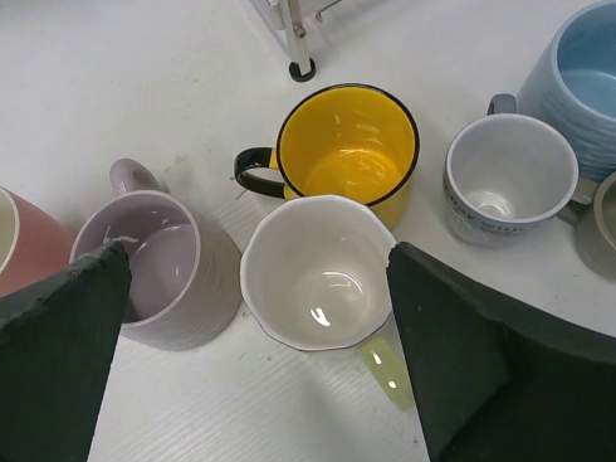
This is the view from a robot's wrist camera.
Query: Rotating the image by a full turn, which half holds the grey-blue cup, right or left?
A: right
B: left
Result: A: right
Query: Of the two sideways gaps around the grey-blue cup, is the gap to the left border the larger one?
A: yes
B: no
Result: A: yes
